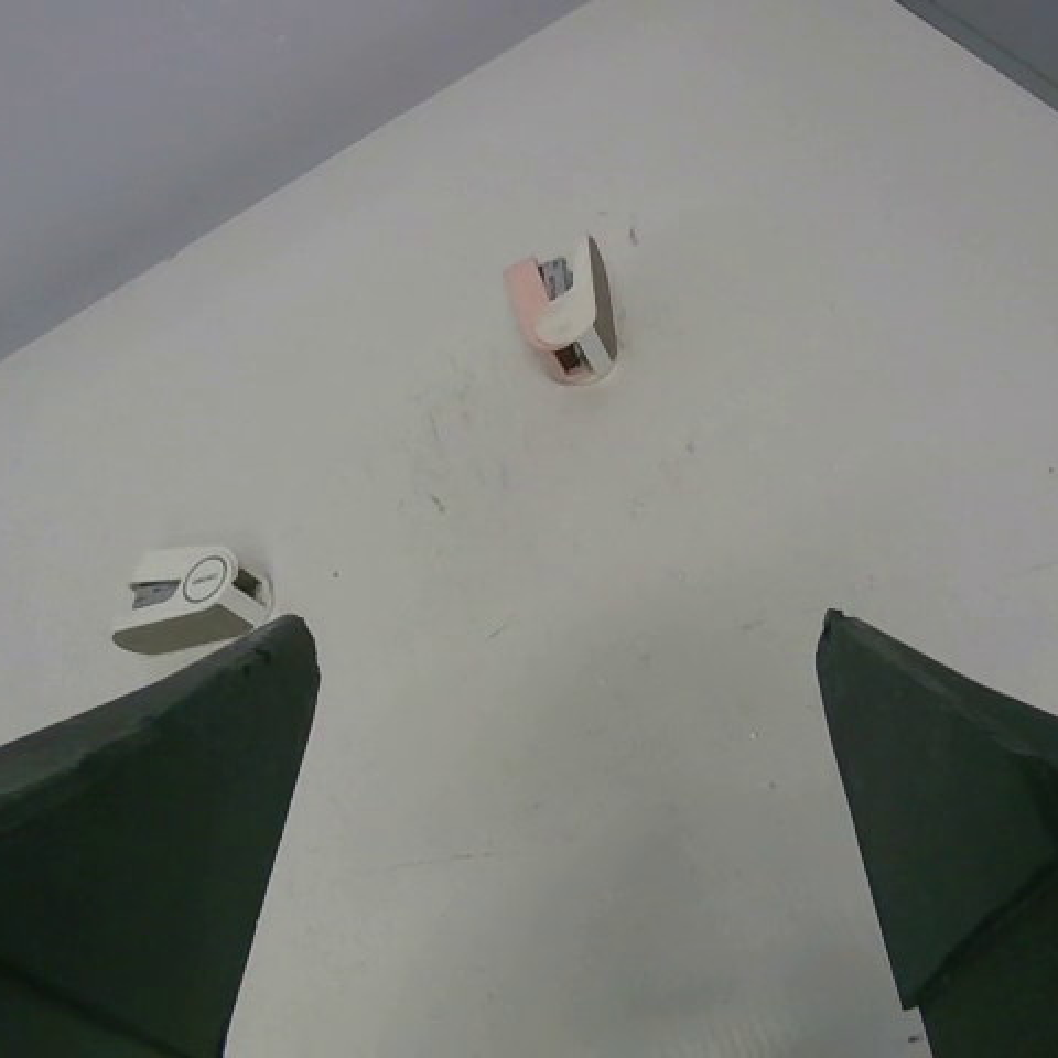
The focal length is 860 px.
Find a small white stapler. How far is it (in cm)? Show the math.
Location: (192, 594)
Edge pixels: (132, 604), (270, 592)
Size in the image = √((270 − 132)² + (604 − 592)²) = 139 px
Physical size ≈ 5.6 cm
Distance = focal length × physical size / size in the image = 860 × 5.6 / 139 = 34.6 cm
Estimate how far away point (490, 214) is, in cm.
43.0
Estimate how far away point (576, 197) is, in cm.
41.4
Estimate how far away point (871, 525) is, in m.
0.28
